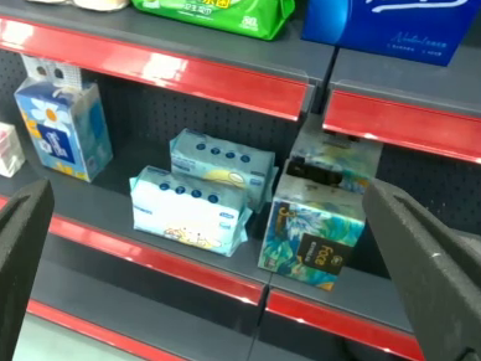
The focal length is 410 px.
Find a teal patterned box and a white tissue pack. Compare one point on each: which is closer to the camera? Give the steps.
Teal patterned box: pixel (317, 216), depth ≈ 57.6 cm
White tissue pack: pixel (194, 210), depth ≈ 69.3 cm
Compare the depths: 57.6 < 69.3
Closer: teal patterned box
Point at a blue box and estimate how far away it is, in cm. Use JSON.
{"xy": [402, 17], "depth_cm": 40.9}
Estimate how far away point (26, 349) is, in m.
1.106
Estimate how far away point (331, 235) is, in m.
0.593
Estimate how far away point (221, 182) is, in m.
0.751
